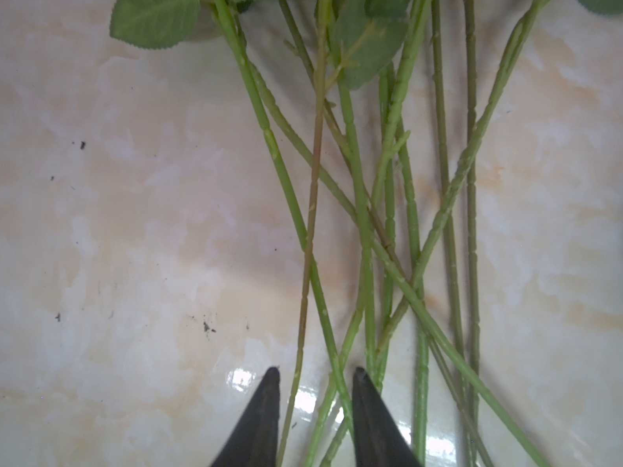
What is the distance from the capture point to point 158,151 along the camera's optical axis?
0.161m

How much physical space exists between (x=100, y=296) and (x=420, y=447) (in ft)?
0.677

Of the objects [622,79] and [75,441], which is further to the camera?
[75,441]

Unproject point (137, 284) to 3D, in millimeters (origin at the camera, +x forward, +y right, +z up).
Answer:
(163, -106, -29)

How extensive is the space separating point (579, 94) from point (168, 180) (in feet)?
0.775

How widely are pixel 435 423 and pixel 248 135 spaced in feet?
0.618

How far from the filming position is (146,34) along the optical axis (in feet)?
0.433

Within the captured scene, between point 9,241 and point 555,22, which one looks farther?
point 9,241

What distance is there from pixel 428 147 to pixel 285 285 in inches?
4.32

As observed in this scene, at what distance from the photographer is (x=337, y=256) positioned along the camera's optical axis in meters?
0.152

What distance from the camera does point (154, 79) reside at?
162mm

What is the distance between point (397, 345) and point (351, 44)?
0.143m

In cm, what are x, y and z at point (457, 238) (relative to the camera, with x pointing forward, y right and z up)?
(14.6, 8.2, -0.3)

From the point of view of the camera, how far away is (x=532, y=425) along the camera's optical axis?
14.3 centimetres

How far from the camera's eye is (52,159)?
168 mm

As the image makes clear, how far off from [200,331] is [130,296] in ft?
0.159

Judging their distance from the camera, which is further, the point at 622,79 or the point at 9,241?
the point at 9,241

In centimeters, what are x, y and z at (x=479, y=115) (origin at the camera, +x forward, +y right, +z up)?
(14.5, 9.4, 6.1)

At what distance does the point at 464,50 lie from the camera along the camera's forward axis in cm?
14.6

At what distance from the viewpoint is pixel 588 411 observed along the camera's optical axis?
14.1 centimetres

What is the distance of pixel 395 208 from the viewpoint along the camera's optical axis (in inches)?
5.87
